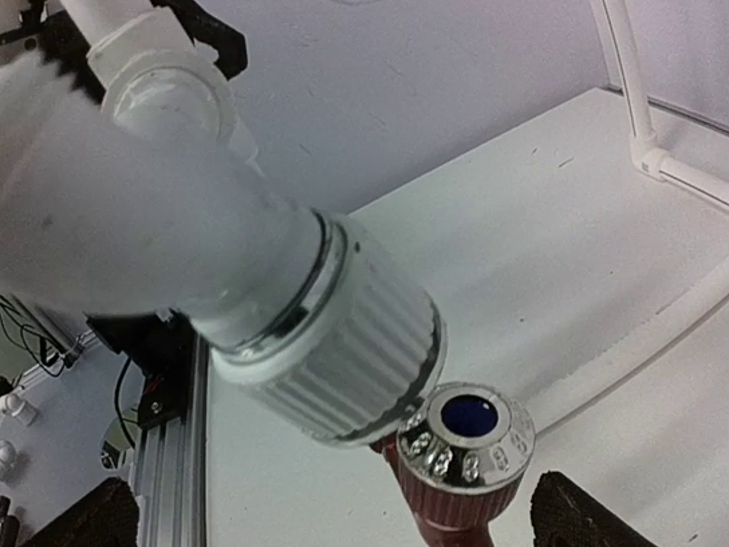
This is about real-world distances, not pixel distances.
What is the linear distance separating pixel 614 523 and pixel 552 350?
1.006 feet

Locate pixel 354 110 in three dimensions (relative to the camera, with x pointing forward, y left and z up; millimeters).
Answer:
(628, 13, 230)

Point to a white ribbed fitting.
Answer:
[347, 342]

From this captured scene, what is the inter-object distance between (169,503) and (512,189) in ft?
1.716

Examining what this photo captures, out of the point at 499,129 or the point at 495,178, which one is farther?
the point at 499,129

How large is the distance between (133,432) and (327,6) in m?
0.600

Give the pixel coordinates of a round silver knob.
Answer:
(467, 439)

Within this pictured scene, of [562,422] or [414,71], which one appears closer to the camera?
[562,422]

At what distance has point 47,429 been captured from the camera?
1.872 feet

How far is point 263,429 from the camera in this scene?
42.6cm

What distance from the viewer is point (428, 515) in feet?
0.393

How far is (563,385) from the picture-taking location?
0.309 metres

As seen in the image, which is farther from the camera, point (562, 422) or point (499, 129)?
point (499, 129)

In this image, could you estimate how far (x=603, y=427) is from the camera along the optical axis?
0.939ft

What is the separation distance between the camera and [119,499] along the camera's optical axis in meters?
0.078

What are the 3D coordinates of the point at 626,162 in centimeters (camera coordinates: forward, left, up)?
(49.3, -32.1, 13.4)

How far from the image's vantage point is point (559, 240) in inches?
17.67

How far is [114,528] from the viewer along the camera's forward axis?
0.243 feet

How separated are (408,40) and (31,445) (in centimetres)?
83.1
